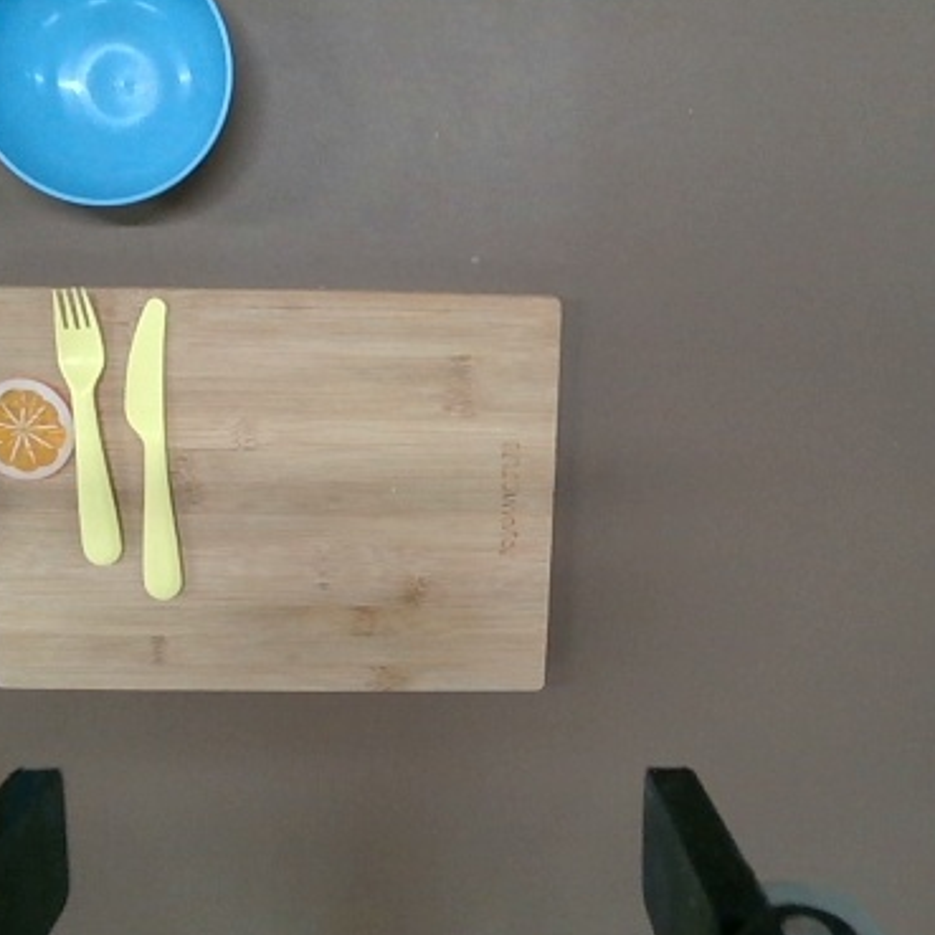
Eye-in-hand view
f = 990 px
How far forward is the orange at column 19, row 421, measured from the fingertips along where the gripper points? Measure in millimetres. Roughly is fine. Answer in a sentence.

Moving straight along its axis, the tool tip reaches the level of the orange at column 19, row 421 after 390 millimetres.

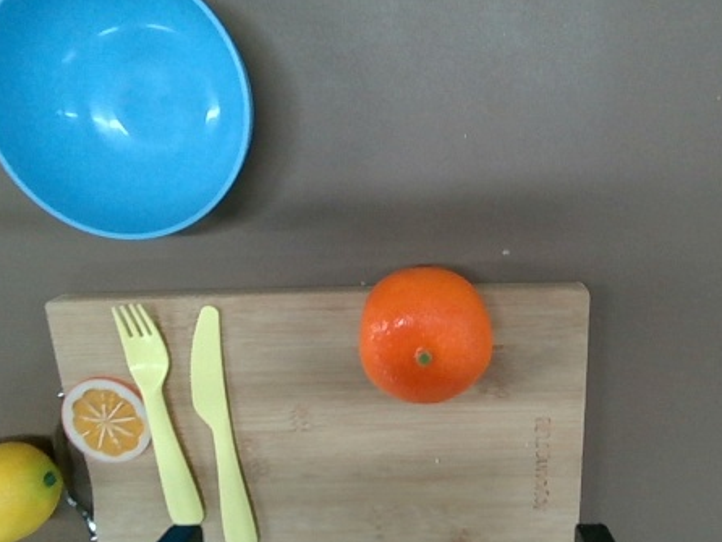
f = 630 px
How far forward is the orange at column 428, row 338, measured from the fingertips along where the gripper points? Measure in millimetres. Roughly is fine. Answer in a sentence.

Moving straight along its axis, the tool tip reaches the level of the orange at column 428, row 338 after 163 millimetres.

